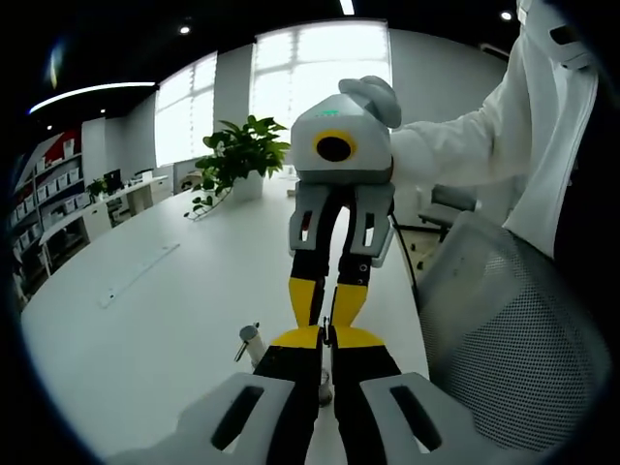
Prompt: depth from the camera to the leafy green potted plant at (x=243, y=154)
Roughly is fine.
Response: about 72 centimetres

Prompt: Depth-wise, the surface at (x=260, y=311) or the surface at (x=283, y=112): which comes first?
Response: the surface at (x=260, y=311)

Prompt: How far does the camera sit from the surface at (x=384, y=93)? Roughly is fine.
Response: about 11 centimetres

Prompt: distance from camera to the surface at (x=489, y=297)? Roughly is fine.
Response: about 19 centimetres

